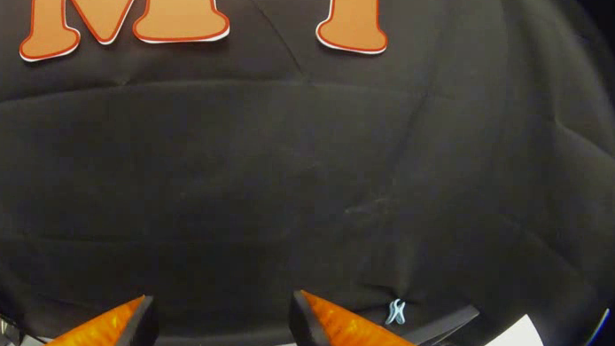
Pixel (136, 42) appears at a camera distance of 35.6 centimetres.
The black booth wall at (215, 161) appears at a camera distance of 50.9 centimetres.
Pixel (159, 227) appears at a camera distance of 52.3 centimetres.
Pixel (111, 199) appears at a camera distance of 45.7 centimetres.
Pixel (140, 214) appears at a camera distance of 49.5 centimetres.
